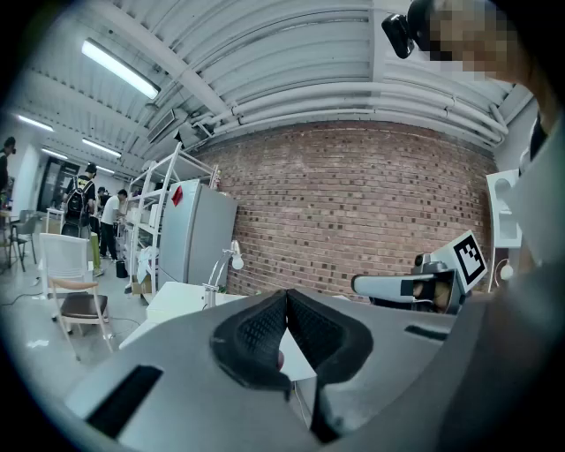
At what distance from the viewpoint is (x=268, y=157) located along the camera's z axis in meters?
1.52

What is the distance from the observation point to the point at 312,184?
129.1 cm

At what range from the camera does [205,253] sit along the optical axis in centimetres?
111.2

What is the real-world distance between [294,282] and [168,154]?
3.44 metres

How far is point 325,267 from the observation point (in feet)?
3.76

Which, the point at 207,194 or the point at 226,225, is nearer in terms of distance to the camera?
the point at 207,194

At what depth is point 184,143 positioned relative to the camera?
1918 mm

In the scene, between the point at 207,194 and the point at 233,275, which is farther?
the point at 233,275

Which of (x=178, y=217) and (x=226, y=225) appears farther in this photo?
(x=226, y=225)

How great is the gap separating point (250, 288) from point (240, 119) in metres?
2.08

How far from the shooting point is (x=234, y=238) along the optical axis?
1519mm

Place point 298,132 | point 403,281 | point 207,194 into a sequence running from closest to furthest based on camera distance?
point 403,281 < point 207,194 < point 298,132

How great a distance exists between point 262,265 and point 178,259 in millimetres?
790

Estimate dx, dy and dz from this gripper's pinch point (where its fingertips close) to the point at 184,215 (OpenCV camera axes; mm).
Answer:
(-822, -128, 844)

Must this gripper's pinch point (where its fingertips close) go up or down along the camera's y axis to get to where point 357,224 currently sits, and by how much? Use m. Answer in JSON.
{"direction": "up", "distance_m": 0.056}

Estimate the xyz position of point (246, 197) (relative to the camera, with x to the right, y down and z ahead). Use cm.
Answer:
(-44.0, -32.9, 153.9)

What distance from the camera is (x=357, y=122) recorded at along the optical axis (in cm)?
121.0

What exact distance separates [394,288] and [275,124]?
2038 millimetres

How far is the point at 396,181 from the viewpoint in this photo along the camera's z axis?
1.01 m

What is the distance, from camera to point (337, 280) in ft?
3.58

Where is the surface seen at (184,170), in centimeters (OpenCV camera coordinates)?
(-134.3, -73.1, 148.5)

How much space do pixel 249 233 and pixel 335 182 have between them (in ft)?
3.45

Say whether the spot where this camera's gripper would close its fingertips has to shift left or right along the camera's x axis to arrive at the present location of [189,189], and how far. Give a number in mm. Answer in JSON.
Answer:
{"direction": "left", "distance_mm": 808}

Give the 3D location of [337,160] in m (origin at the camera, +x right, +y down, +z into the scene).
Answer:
(0.550, -0.662, 1.234)

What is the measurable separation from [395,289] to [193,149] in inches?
121.59

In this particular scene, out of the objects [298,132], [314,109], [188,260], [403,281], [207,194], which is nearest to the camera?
[403,281]

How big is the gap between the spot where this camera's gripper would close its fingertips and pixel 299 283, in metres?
1.21
